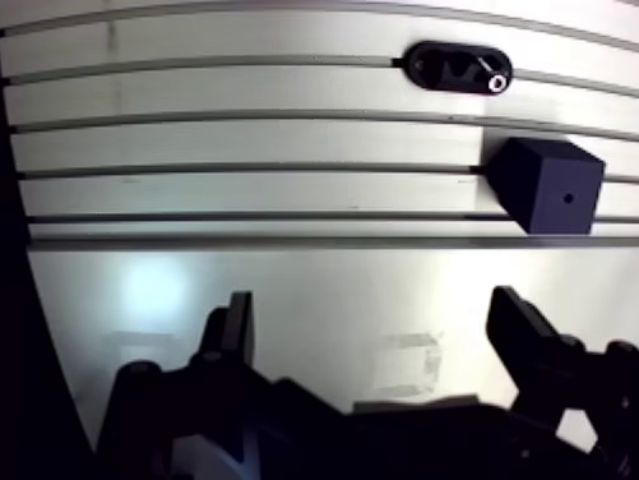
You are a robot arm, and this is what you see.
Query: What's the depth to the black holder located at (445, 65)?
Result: 40.8cm
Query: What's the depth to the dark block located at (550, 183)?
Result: 40.2cm
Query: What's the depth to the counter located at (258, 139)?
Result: 44.0cm
